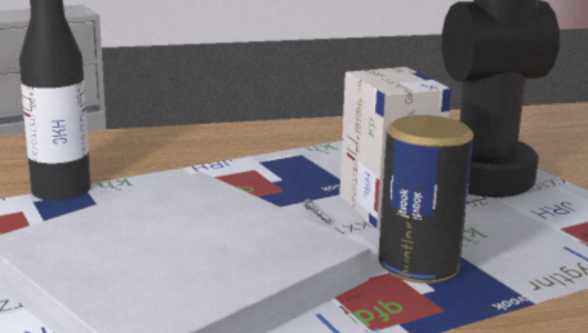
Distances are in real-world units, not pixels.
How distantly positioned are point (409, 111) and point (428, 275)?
5.80 inches

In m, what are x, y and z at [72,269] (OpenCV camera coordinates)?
(-0.165, 0.077, 0.585)

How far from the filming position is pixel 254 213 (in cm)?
68.6

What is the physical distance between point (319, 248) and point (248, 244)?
5.6 centimetres

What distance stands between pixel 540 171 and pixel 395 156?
324 mm

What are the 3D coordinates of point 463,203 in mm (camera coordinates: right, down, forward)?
(131, 28, 630)

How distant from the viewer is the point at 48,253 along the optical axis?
1.989 feet

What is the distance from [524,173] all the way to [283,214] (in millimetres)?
267

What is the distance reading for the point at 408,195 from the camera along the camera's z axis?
0.618 meters

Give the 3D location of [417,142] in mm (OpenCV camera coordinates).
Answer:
(92, -18, 601)

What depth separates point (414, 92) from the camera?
0.695m

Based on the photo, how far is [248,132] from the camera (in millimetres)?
977

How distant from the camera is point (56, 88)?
2.393ft

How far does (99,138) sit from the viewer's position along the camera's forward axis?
0.942 metres

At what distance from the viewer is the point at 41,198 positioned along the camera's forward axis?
0.771 m

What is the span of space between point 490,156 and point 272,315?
342 millimetres

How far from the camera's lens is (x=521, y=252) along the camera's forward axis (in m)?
0.701
